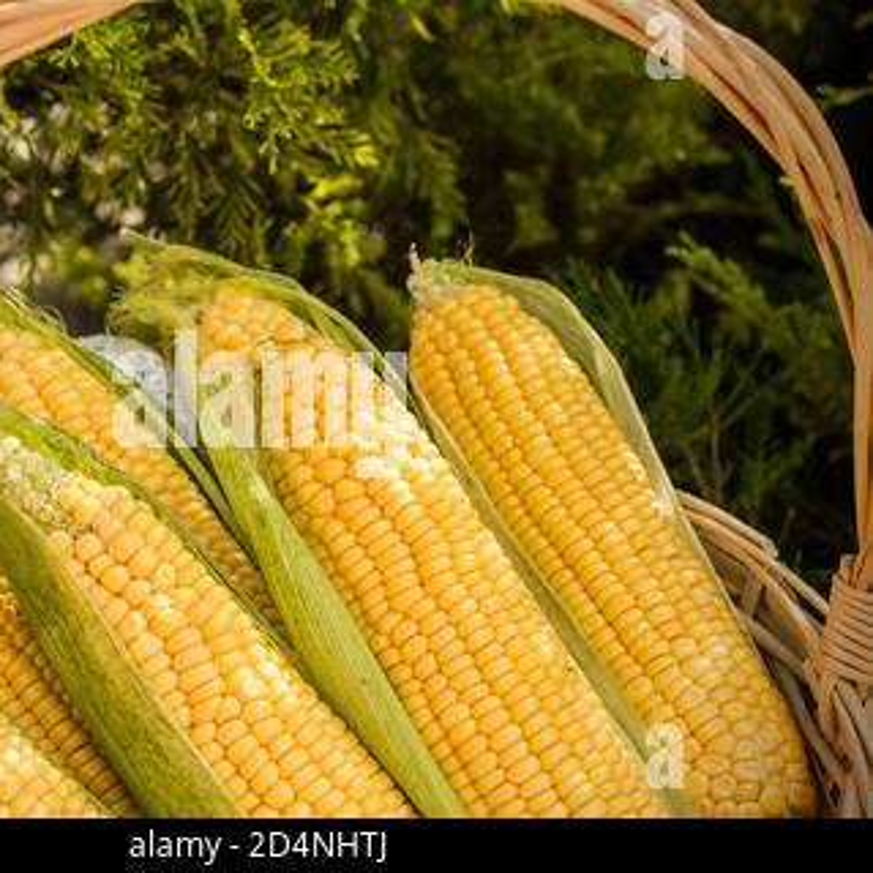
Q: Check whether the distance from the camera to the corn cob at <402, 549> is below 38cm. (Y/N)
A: N
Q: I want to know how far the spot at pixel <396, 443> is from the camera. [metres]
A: About 0.666m
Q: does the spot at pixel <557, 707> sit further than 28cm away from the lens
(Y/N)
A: Y
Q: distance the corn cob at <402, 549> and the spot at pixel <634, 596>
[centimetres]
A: About 6.6cm
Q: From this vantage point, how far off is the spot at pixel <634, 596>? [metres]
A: About 0.677m
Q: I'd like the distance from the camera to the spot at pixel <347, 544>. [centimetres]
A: About 65.6cm
